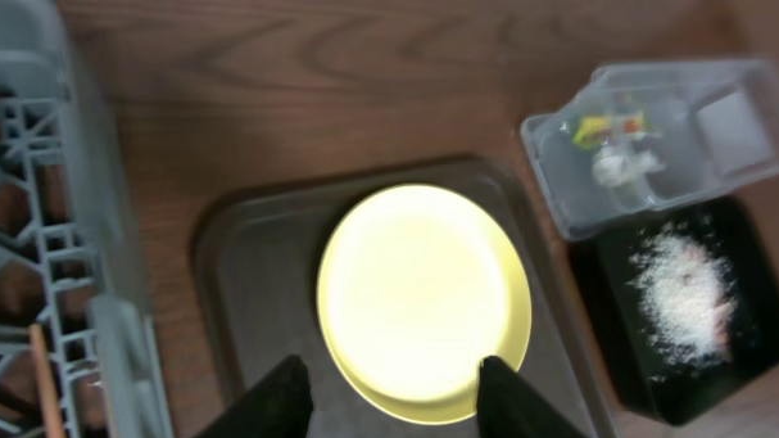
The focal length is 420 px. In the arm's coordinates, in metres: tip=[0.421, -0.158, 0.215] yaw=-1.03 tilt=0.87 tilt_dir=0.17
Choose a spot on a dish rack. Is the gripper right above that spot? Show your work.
Dish rack: pixel (44, 108)
Where the gripper would land: (261, 376)
Offset right in the picture ≈ -0.155 m
Offset up in the picture ≈ 0.161 m
Picture right, in the arm's axes = (cos(yaw), sin(yaw)) = (cos(-1.03), sin(-1.03)) = (0.515, -0.857)
Picture up, in the arm's axes = (-sin(yaw), cos(yaw)) = (0.857, 0.515)
Move = offset right * picture right + offset up * picture up = -0.155 * (0.515, -0.857) + 0.161 * (0.857, 0.515) = (0.058, 0.216) m
Target = tip + move = (0.421, -0.158) + (0.058, 0.216) = (0.479, 0.058) m
Length of the move = sqrt(0.058^2 + 0.216^2) = 0.224 m
Lined up (within 0.02 m)? 0.224 >= 0.02, so no
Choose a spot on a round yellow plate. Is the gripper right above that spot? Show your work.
Round yellow plate: pixel (424, 294)
Where the gripper would land: (261, 376)
Offset right in the picture ≈ 0.122 m
Offset up in the picture ≈ 0.065 m
Picture right, in the arm's axes = (cos(yaw), sin(yaw)) = (cos(-1.03), sin(-1.03)) = (0.515, -0.857)
Picture up, in the arm's axes = (-sin(yaw), cos(yaw)) = (0.857, 0.515)
Move = offset right * picture right + offset up * picture up = 0.122 * (0.515, -0.857) + 0.065 * (0.857, 0.515) = (0.119, -0.071) m
Target = tip + move = (0.421, -0.158) + (0.119, -0.071) = (0.540, -0.229) m
Length of the move = sqrt(0.119^2 + (-0.071)^2) = 0.139 m
Lined up (within 0.02 m)? 0.139 >= 0.02, so no
